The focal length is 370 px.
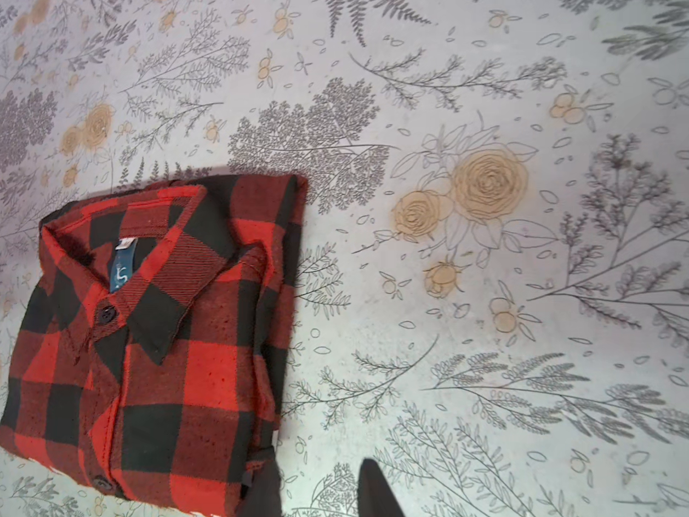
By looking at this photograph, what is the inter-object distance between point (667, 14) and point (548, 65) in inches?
2.08

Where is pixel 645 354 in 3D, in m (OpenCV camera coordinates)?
(0.136, 0.042, 0.177)

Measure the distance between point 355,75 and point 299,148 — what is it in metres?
0.06

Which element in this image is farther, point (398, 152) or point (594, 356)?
point (398, 152)

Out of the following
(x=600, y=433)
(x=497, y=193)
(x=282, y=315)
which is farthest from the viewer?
(x=282, y=315)

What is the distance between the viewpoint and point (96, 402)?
0.741 ft

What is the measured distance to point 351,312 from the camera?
0.23m

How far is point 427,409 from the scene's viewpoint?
20.5 cm

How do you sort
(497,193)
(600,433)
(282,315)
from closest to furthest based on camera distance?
(600,433) → (497,193) → (282,315)

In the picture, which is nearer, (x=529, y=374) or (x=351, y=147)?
(x=529, y=374)

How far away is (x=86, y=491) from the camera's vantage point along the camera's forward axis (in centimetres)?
28.4

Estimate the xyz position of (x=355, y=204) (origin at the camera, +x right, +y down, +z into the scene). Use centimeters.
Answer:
(0.6, -3.2, 24.3)

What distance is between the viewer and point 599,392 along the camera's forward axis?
180 millimetres

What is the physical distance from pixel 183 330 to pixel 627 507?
243 mm

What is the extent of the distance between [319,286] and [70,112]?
352mm

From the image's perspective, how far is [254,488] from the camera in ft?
0.26

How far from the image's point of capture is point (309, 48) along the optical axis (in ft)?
0.91

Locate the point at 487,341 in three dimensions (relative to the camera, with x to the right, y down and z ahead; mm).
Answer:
(75, 42, 201)

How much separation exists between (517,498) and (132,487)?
0.718 feet

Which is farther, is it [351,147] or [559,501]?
[351,147]

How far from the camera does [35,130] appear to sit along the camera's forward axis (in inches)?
15.81

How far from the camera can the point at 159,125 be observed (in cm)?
32.5

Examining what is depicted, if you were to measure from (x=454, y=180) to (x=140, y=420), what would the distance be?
23.4 centimetres
